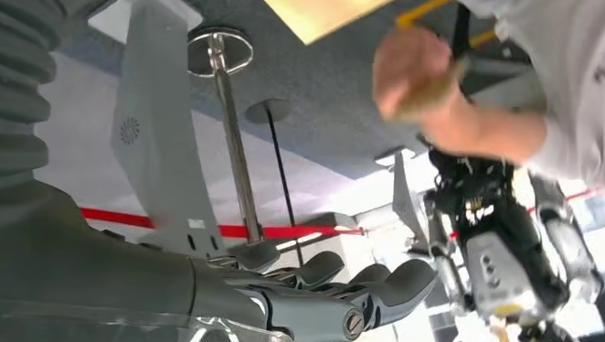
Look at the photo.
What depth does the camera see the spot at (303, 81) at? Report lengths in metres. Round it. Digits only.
2.23
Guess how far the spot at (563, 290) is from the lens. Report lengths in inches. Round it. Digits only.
56
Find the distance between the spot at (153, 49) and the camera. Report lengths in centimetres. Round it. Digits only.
135
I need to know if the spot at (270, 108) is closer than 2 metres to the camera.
no
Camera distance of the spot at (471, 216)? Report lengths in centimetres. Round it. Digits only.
183
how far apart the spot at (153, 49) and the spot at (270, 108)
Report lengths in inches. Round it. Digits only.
45
